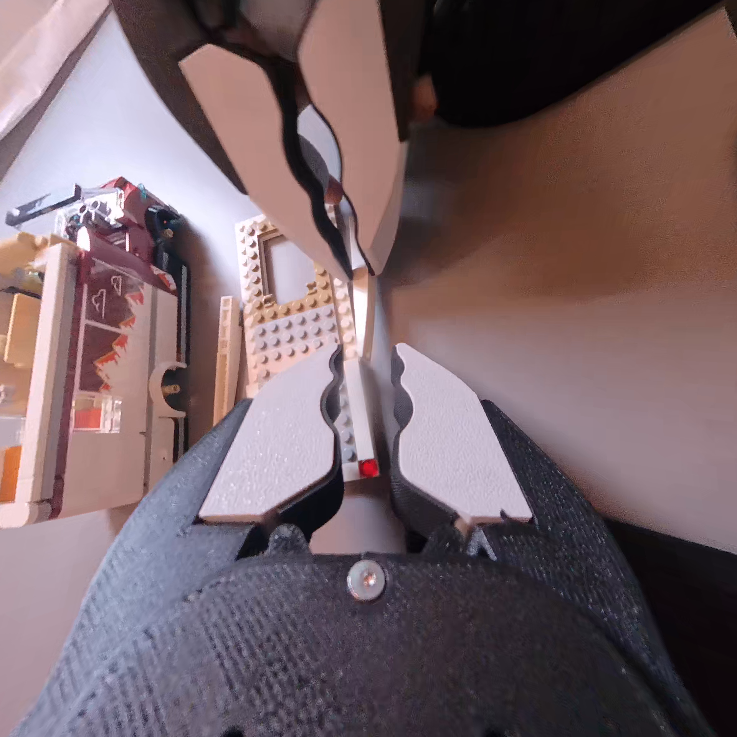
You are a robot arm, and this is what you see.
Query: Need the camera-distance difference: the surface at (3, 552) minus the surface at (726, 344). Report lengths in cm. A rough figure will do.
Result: The gap is 8 centimeters.
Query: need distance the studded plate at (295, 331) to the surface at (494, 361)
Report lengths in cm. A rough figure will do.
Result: The distance is about 10 centimeters.
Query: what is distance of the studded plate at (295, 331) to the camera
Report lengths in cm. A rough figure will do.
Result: Roughly 17 centimeters from the viewpoint.
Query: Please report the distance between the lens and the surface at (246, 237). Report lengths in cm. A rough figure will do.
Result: The depth is 19 centimeters.
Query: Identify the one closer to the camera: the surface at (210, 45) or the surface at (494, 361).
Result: Should be the surface at (210, 45).
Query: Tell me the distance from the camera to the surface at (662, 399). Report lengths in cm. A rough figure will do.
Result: Its depth is about 12 centimeters.
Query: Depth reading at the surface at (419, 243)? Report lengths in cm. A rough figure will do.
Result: 16 centimeters or so.
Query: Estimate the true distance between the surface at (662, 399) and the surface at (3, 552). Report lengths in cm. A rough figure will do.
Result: Straight line: 37 centimeters.
